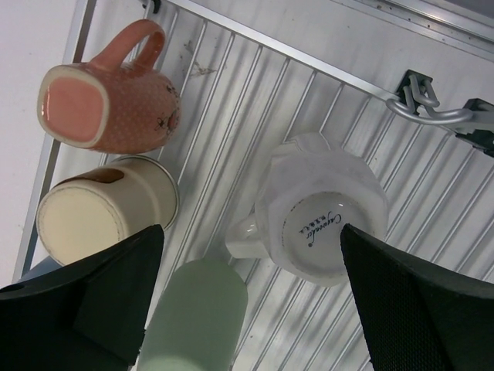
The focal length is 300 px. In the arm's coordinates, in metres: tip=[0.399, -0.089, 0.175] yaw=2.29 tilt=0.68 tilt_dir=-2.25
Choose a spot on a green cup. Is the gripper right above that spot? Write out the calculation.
Green cup: pixel (197, 317)
Where the gripper would land: (255, 215)
Error right in the image ≈ -0.046 m
Error up in the image ≈ -0.086 m
Image right, in the arm's axes = (cos(yaw), sin(yaw)) = (cos(2.29), sin(2.29)) = (-0.659, 0.752)
Image up, in the arm's axes = (-sin(yaw), cos(yaw)) = (-0.752, -0.659)
Move = error right · image right + error up · image up = -0.046 · (-0.659, 0.752) + (-0.086) · (-0.752, -0.659) = (0.095, 0.022) m
New position = tip + move = (0.399, -0.089) + (0.095, 0.022) = (0.494, -0.067) m
Length of the move = √(0.095² + 0.022²) = 0.098 m
Lined up (within 0.02 m)? 0.098 ≥ 0.02, so no
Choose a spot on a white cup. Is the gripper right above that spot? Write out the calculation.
White cup: pixel (320, 209)
Where the gripper would land: (255, 215)
Error right in the image ≈ 0.033 m
Error up in the image ≈ 0.009 m
Image right, in the arm's axes = (cos(yaw), sin(yaw)) = (cos(2.29), sin(2.29)) = (-0.659, 0.752)
Image up, in the arm's axes = (-sin(yaw), cos(yaw)) = (-0.752, -0.659)
Move = error right · image right + error up · image up = 0.033 · (-0.659, 0.752) + 0.009 · (-0.752, -0.659) = (-0.029, 0.019) m
New position = tip + move = (0.399, -0.089) + (-0.029, 0.019) = (0.370, -0.070) m
Length of the move = √((-0.029)² + 0.019²) = 0.035 m
Lined up (within 0.02 m)? 0.035 ≥ 0.02, so no
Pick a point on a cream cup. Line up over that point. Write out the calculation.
Cream cup: pixel (104, 212)
Where the gripper would land: (255, 215)
Error right in the image ≈ -0.097 m
Error up in the image ≈ -0.004 m
Image right, in the arm's axes = (cos(yaw), sin(yaw)) = (cos(2.29), sin(2.29)) = (-0.659, 0.752)
Image up, in the arm's axes = (-sin(yaw), cos(yaw)) = (-0.752, -0.659)
Move = error right · image right + error up · image up = -0.097 · (-0.659, 0.752) + (-0.004) · (-0.752, -0.659) = (0.067, -0.070) m
New position = tip + move = (0.399, -0.089) + (0.067, -0.070) = (0.466, -0.159) m
Length of the move = √(0.067² + (-0.070)²) = 0.097 m
Lined up before the move (within 0.02 m)? 0.097 ≥ 0.02, so no
